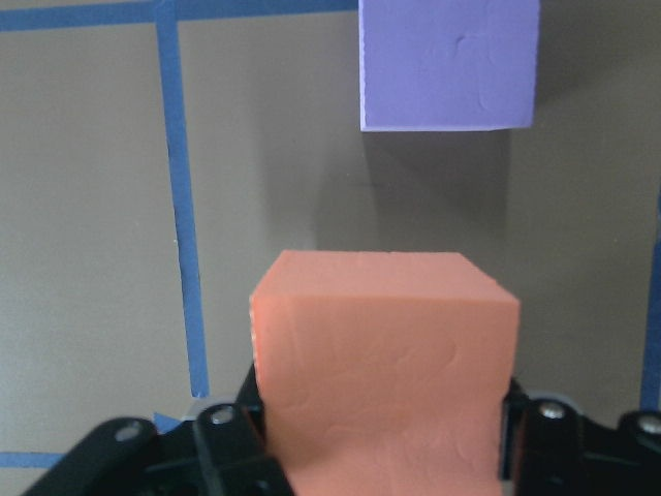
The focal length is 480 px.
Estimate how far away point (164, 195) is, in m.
0.245
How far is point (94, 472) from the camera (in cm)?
8.9
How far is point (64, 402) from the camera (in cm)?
27.1
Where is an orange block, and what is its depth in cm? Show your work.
Pixel: (384, 350)
Endpoints: (257, 373), (510, 373)
Size in the image = 510 - 257 = 253 px
True size ≈ 6.0 cm
Distance = focal length · true size / size in the image = 480 · 6.0 / 253 = 11.4 cm
